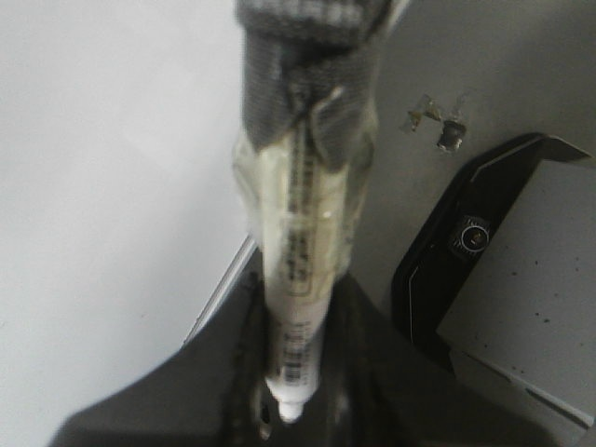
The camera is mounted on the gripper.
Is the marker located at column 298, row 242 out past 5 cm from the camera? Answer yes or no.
Yes.
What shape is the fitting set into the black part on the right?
It is round, with a ring around its centre.
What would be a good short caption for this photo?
Close-up of a blurry white pen-like object
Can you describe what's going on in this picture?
A blurry, whitish pen-like object with dark markings runs down the middle of the view, with dark grey mesh-like material over its upper part. Behind it are a plain pale surface on the left and a grey area on the right. A black part with a round fitting and a grey panel sit at the right, and the bottom is dark and out of focus.
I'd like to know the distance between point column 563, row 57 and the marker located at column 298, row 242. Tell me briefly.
Estimated: 115.7 cm.
